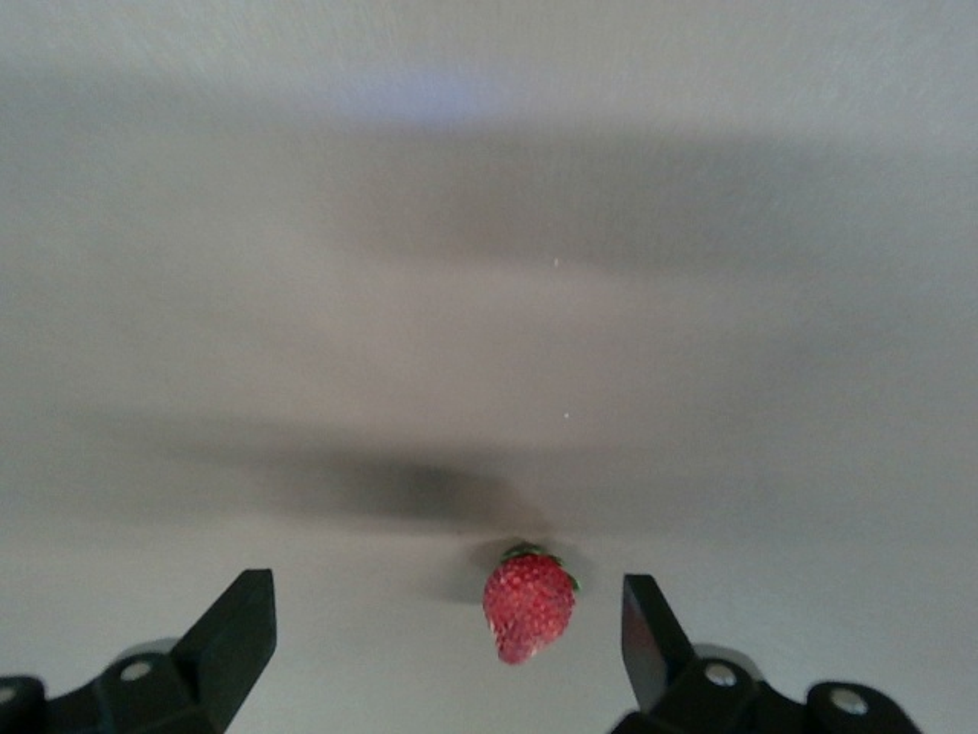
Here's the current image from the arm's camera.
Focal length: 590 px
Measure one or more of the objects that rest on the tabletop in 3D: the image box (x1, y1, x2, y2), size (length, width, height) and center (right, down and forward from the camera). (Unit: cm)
1. red strawberry: [483, 543, 578, 665]; [3.1, 2.2, 3.2]; [1.3, 7.4, 19.7] cm

